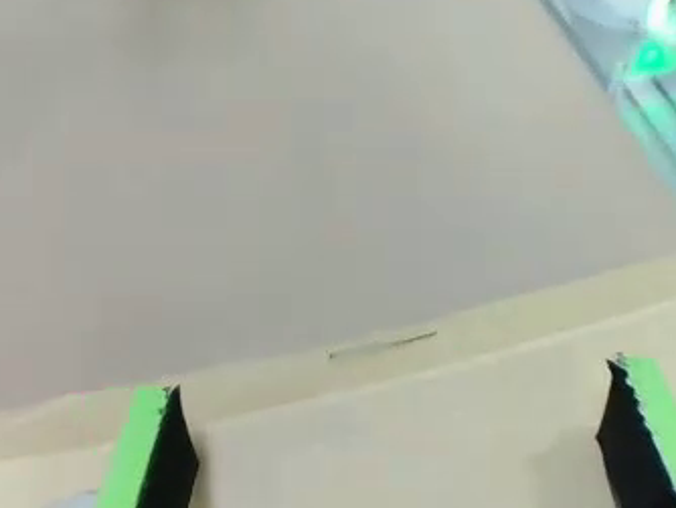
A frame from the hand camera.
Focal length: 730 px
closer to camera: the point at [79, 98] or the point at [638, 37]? The point at [79, 98].
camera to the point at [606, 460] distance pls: About 5.8 in.
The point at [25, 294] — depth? About 13.0 in.
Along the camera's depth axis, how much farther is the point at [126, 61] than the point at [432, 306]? About 5.2 in.
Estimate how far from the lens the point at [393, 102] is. About 14.7 in.
